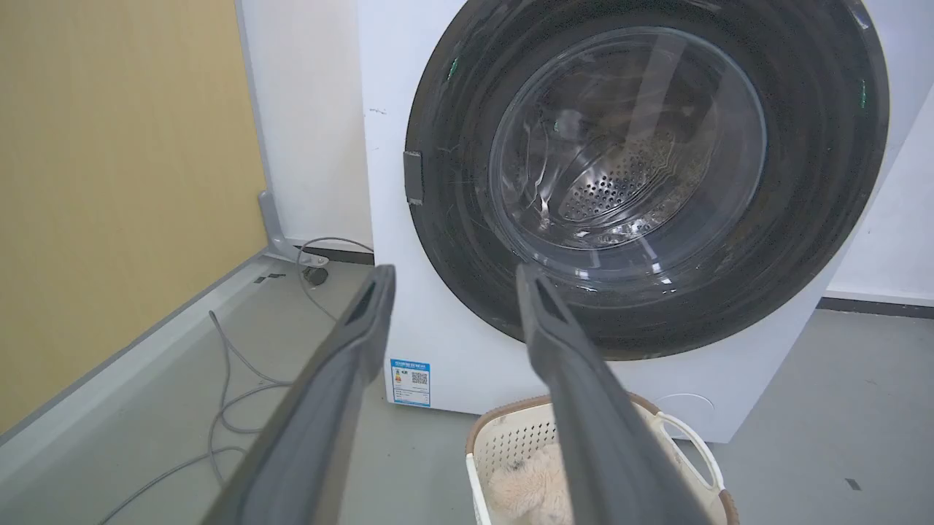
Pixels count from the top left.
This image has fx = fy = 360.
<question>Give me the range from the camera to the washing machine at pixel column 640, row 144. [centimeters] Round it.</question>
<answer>roughly 44 cm</answer>
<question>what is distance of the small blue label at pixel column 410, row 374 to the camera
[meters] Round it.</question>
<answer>roughly 0.60 m</answer>
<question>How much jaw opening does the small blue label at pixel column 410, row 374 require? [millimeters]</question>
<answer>roughly 67 mm</answer>
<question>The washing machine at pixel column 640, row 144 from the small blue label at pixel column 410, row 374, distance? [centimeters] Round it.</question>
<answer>roughly 49 cm</answer>
